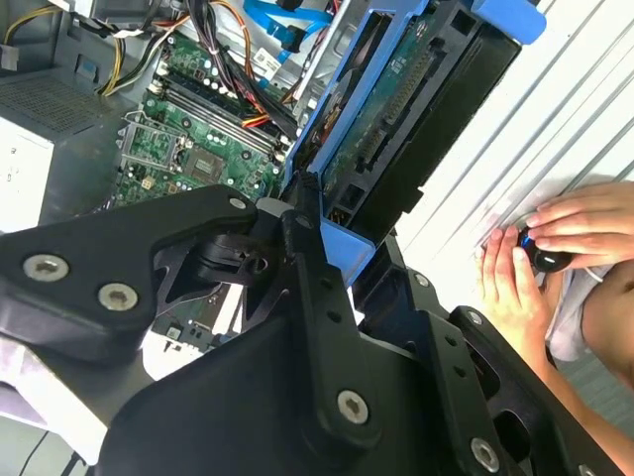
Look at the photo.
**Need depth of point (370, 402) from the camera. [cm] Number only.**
6.4

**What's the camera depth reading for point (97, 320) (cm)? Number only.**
6.0

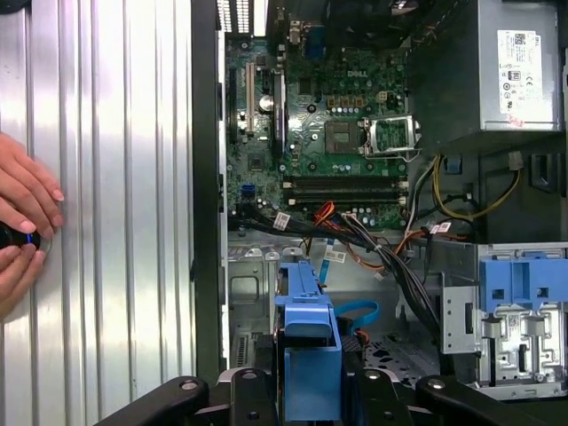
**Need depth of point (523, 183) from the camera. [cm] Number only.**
39.4

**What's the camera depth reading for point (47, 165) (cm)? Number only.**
44.2

